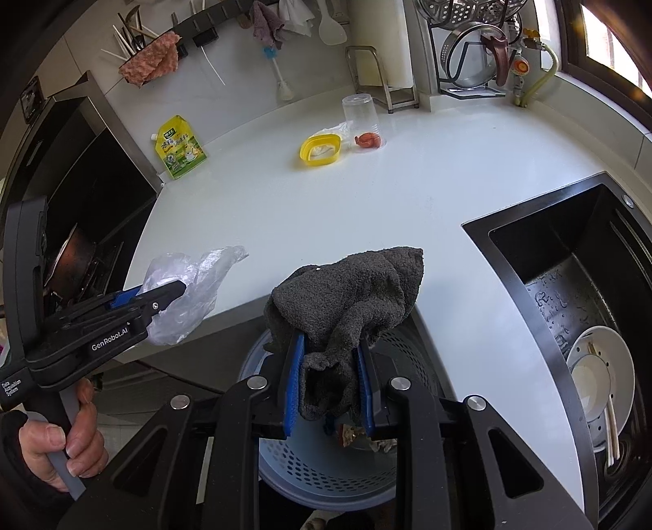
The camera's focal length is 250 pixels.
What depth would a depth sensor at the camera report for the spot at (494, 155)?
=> 0.308 m
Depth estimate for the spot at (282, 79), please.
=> 0.520 m
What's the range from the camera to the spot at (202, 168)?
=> 0.585 m
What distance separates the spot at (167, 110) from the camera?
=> 0.484 m
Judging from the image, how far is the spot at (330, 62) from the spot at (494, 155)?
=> 0.520 m
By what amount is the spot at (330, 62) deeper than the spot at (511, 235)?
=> 0.253 m
